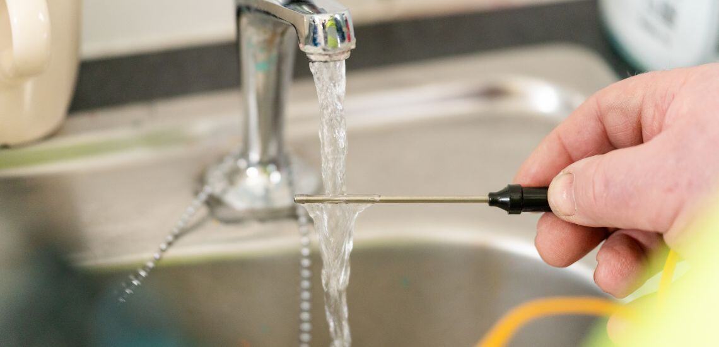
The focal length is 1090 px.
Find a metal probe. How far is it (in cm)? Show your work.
Pixel: (497, 199)
Edge pixels: (294, 197), (547, 202)
Apparent size = sqrt((547 - 294)^2 + (202 - 197)^2) = 253 px
Physical size: about 12.7 cm
Depth = focal length * physical size / apparent size = 1090 * 12.7 / 253 = 54.7 cm
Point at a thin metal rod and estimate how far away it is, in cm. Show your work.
Pixel: (390, 200)
Edge pixels: (294, 199), (489, 200)
Apparent size = sqrt((489 - 294)^2 + (200 - 199)^2) = 195 px
Physical size: about 9.6 cm
Depth = focal length * physical size / apparent size = 1090 * 9.6 / 195 = 53.7 cm
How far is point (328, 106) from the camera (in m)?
0.559
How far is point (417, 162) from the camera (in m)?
0.728
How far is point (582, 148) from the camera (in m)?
0.600
